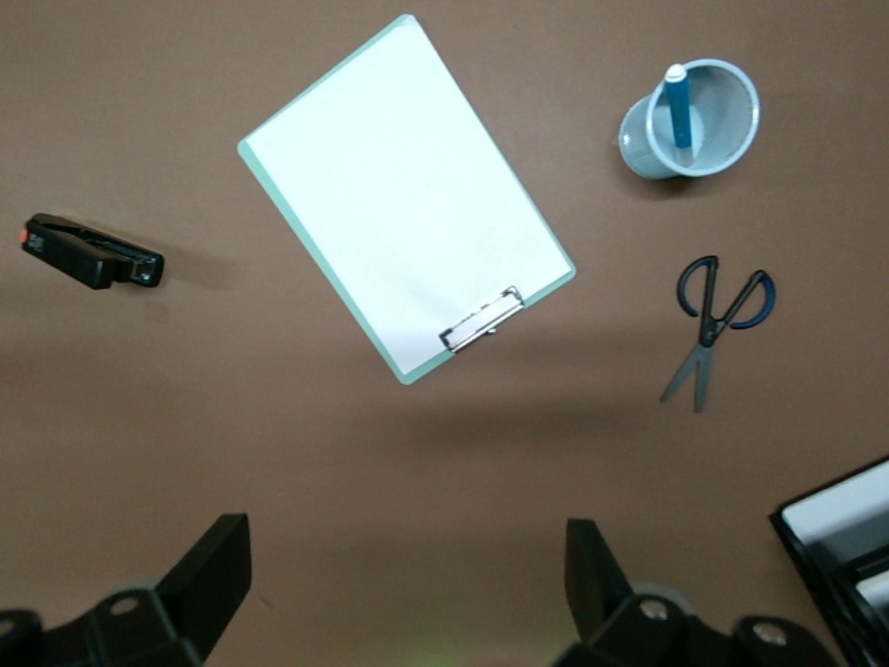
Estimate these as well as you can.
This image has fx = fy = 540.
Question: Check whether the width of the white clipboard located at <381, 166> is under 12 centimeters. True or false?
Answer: false

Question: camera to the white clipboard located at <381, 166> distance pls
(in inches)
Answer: 21.6 inches

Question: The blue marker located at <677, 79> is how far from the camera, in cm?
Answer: 40.8 centimeters

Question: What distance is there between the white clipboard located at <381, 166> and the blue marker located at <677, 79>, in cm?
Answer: 28.2 centimeters

